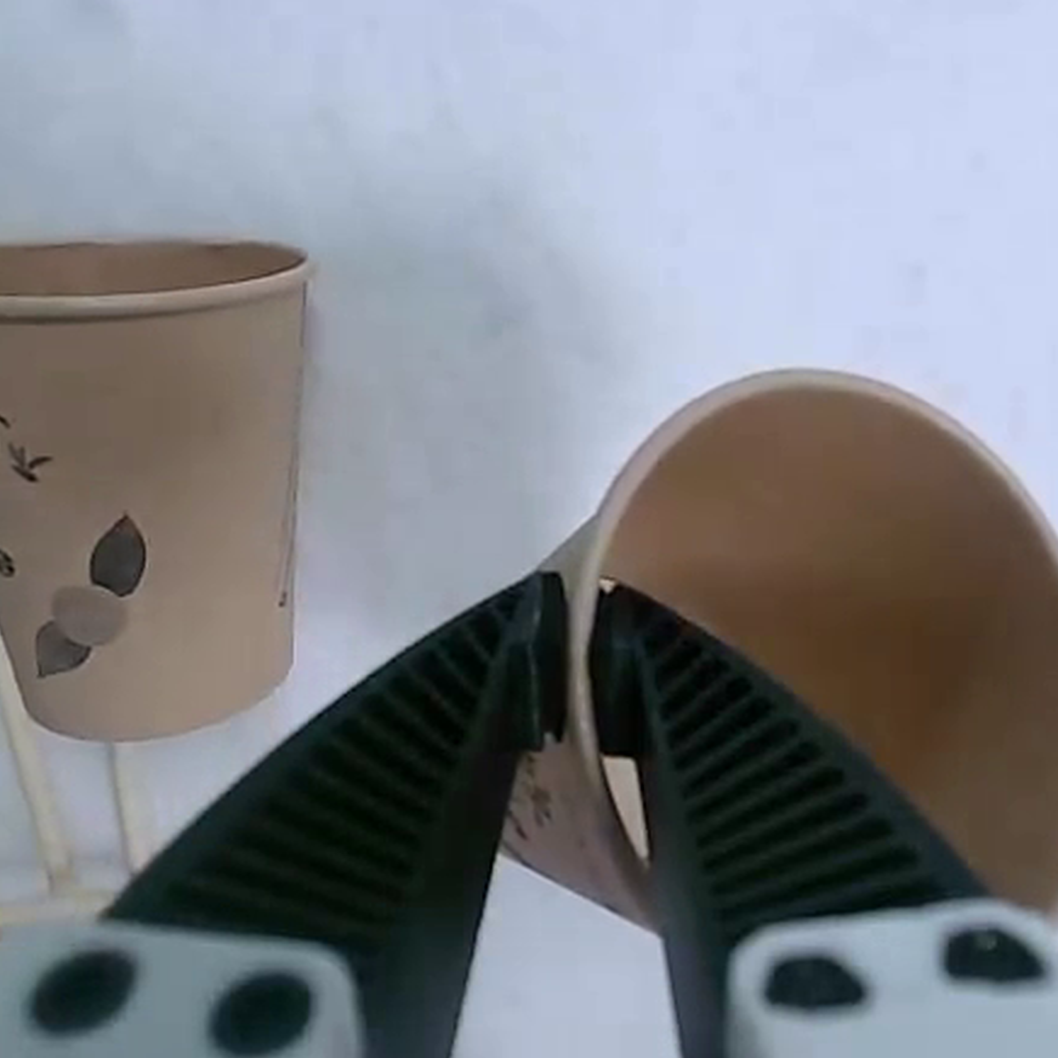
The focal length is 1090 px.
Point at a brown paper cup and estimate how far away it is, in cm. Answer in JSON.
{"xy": [110, 384], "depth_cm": 18.0}
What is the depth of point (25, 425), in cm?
18.1
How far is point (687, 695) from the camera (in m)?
0.12
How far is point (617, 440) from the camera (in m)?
0.25
